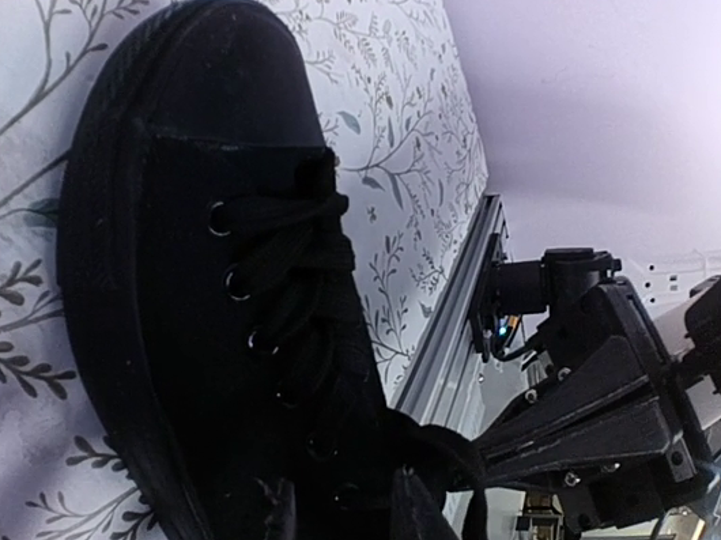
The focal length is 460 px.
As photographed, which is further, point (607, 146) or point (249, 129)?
point (607, 146)

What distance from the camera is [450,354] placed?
0.383m

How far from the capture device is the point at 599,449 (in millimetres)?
133

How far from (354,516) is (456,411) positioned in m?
0.288

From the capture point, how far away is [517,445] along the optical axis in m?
0.136

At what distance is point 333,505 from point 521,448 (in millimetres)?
63

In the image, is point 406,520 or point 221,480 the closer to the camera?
point 406,520

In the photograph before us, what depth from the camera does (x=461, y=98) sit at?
1.791 feet

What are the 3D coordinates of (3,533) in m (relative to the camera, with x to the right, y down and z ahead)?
(-0.083, 0.063, 0.074)

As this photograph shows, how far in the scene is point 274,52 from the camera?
0.396 ft

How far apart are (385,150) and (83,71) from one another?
0.217 m

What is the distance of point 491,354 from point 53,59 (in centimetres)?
48.3

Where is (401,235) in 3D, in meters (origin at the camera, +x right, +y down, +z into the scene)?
(0.028, -0.023, 0.311)

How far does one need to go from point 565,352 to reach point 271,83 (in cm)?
16.3

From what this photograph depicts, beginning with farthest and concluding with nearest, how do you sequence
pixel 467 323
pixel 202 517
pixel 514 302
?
pixel 514 302, pixel 467 323, pixel 202 517

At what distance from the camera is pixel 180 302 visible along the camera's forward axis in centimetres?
9.8

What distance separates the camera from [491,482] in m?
0.130

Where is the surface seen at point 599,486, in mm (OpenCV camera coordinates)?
(101, 91, 164)

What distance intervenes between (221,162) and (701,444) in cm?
19.5

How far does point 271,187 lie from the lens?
11.7 centimetres

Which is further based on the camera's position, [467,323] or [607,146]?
[607,146]

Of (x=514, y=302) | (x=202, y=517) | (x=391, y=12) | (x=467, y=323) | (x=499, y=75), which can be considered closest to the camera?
(x=202, y=517)

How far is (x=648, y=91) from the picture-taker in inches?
21.32
